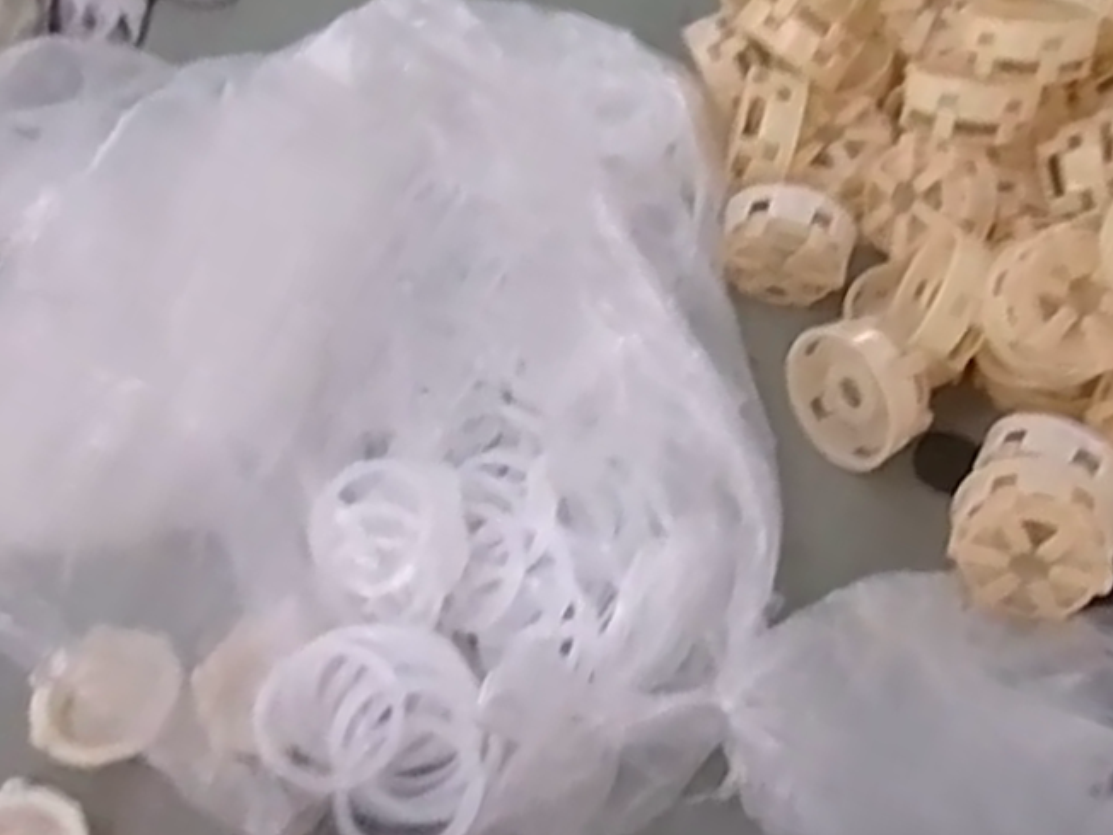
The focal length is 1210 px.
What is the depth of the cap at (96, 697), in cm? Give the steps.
Edges: (29, 698), (178, 697)
Actual size ≈ 5.8 cm
Size in pixels = sqrt((178 - 29)^2 + (698 - 697)^2) = 149 px
Distance from the camera = focal length * actual size / size in pixels = 1210 * 5.8 / 149 = 47.1 cm
